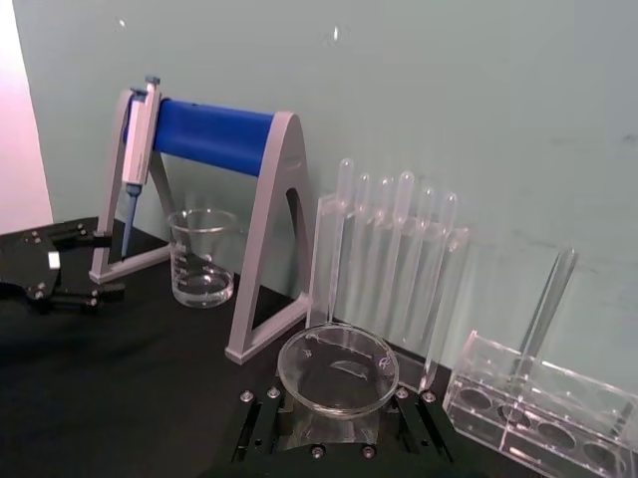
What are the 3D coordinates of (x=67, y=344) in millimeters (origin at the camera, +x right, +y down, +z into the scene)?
(-290, 122, 453)

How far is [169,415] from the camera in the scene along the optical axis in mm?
372

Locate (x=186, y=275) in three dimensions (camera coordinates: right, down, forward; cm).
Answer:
(-17.9, 5.0, 54.0)

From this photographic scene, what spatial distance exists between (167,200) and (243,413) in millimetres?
569

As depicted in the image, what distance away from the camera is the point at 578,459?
0.350 metres

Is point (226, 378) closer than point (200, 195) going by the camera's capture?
Yes

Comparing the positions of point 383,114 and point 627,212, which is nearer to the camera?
point 627,212

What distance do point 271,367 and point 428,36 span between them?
15.38 inches

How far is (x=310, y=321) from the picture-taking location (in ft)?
1.600

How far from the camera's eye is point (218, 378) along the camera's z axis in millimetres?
423

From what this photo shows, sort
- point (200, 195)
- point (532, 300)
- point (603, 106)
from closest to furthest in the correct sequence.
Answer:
point (603, 106) → point (532, 300) → point (200, 195)

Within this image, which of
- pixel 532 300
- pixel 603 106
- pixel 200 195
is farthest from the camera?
pixel 200 195

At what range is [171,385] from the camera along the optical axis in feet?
1.339

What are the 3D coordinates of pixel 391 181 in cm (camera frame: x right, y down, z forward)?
(7.5, -5.8, 39.7)

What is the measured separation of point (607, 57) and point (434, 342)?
0.995 ft

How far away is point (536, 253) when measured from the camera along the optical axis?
15.21 inches

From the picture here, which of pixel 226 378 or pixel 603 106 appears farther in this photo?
pixel 226 378

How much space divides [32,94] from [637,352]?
1192 mm

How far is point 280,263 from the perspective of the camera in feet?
1.957

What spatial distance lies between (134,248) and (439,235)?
1.822ft

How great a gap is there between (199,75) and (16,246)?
0.353 metres

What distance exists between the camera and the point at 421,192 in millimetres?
380

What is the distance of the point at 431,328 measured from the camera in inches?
18.52
